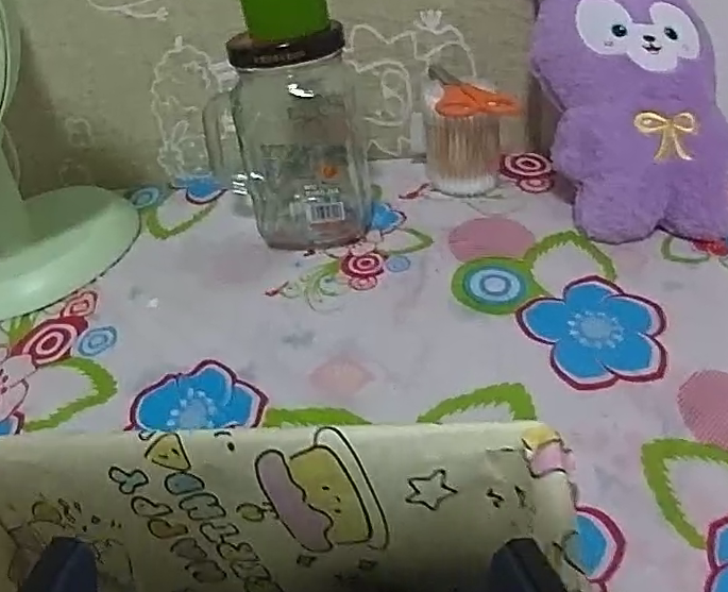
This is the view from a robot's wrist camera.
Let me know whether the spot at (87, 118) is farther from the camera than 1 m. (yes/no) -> no
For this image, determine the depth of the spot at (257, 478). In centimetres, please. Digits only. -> 17.4
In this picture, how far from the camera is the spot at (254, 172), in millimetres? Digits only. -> 406
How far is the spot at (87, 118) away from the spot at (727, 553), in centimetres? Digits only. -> 56.0
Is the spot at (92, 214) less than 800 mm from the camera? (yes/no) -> yes
